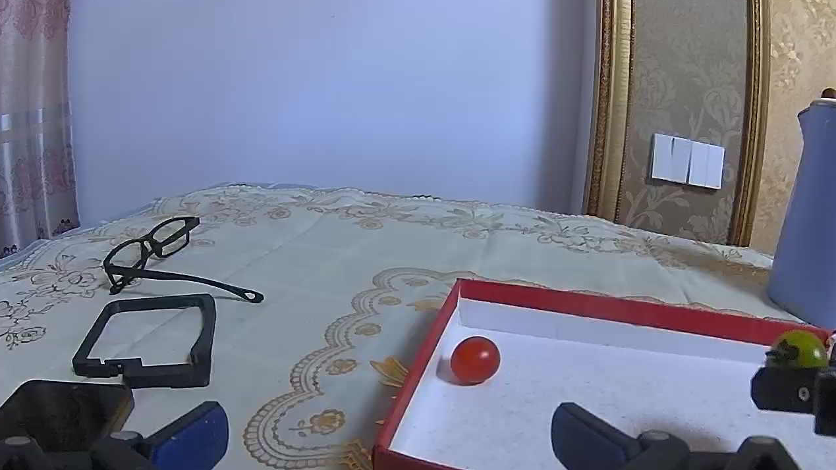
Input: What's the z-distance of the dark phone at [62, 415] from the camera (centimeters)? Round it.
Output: 21 cm.
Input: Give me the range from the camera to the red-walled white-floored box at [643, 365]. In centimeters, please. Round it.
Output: 29 cm.
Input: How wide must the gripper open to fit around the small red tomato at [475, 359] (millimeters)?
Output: 28 mm.
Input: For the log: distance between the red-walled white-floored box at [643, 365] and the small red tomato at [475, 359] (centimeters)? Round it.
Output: 12 cm.
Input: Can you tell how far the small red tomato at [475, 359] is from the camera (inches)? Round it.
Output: 10 in.
